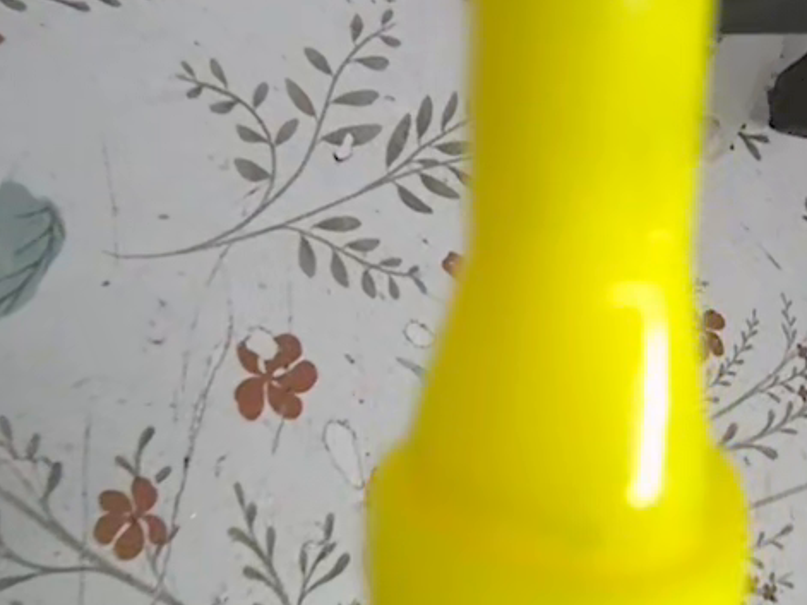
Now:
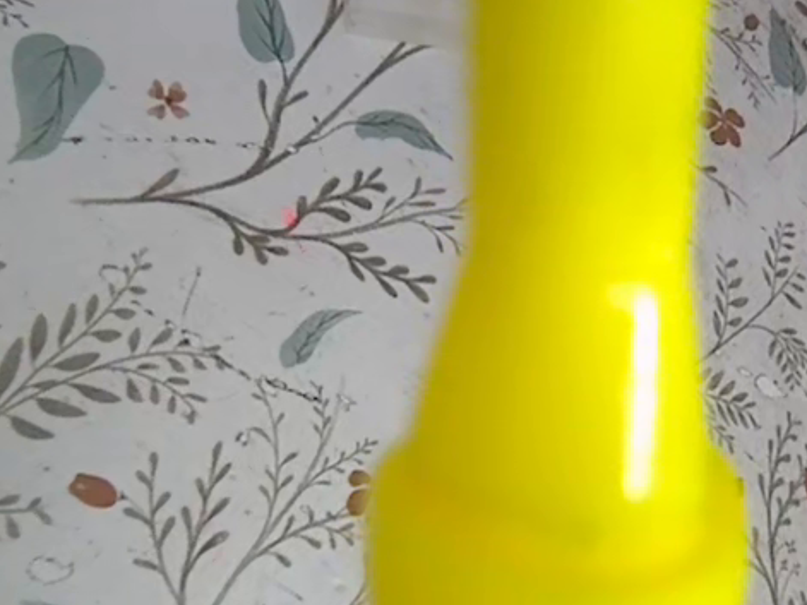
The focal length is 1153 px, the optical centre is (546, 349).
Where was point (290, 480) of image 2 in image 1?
hidden
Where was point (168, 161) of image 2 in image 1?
out of view
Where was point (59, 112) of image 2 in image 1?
out of view
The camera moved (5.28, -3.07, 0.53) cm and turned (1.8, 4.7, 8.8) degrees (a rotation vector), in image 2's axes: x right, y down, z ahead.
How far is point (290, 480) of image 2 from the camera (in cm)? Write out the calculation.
Same point in image 1: hidden, so can't triangulate
Estimated depth ≈ 25.3 cm
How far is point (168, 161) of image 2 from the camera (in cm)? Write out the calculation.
Same point in image 1: out of view, so can't triangulate
Estimated depth ≈ 26.6 cm
